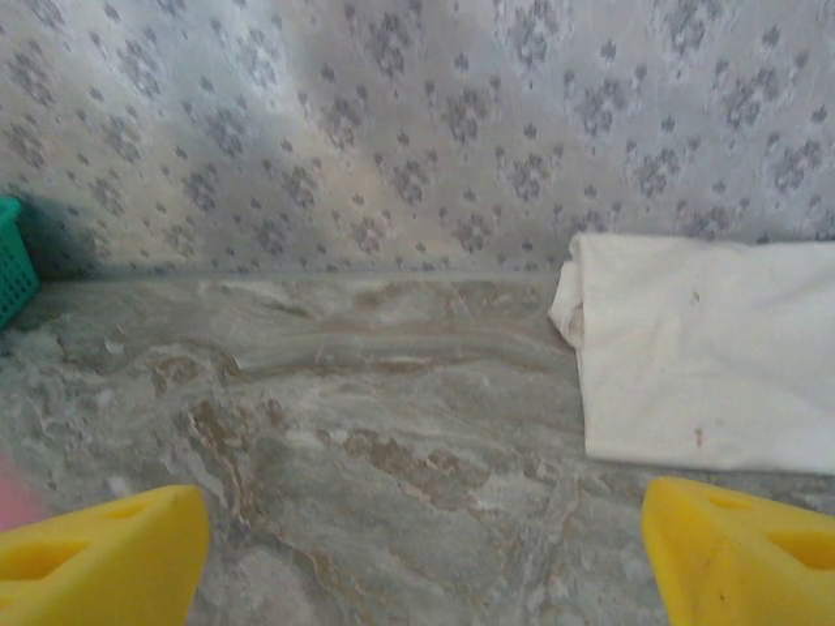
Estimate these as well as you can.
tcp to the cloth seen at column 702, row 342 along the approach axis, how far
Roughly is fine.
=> 30 centimetres
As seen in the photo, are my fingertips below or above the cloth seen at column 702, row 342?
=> Below
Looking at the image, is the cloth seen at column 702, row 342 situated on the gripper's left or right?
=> Right
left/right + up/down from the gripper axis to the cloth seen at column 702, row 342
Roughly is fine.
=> 24 centimetres to the right; 13 centimetres down
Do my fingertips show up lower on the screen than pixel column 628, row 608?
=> No
